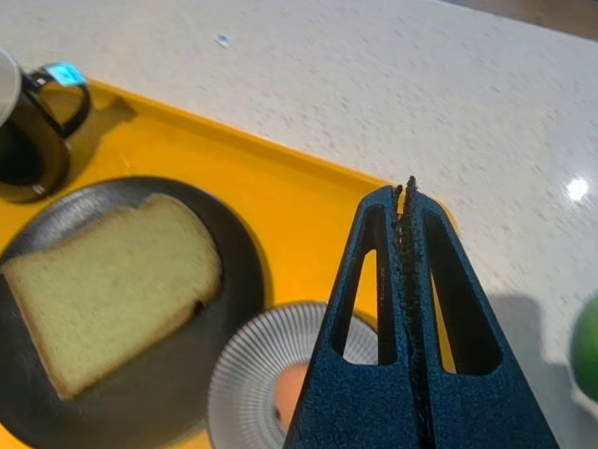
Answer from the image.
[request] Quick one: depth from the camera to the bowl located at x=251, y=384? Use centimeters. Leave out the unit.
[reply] 33.5
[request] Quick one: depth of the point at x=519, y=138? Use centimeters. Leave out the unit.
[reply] 42.5
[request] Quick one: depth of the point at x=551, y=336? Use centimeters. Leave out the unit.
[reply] 36.4
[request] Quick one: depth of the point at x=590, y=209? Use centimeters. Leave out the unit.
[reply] 39.6
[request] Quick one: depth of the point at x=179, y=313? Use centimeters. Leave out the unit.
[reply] 37.2
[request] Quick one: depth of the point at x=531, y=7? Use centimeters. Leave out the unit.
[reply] 146.1
